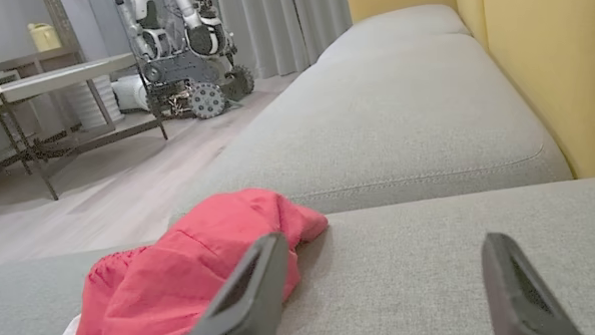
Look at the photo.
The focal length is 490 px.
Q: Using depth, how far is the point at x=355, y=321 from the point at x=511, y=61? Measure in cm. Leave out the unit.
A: 90.4
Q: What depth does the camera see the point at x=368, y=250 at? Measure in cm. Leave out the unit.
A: 37.5
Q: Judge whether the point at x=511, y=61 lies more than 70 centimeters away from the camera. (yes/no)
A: yes
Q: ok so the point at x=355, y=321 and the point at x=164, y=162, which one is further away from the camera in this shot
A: point at x=164, y=162
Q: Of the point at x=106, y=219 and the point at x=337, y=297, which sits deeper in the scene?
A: point at x=106, y=219
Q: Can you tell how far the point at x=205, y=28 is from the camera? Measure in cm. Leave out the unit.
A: 303.2
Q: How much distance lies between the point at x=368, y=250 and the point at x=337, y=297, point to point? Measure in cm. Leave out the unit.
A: 6.3
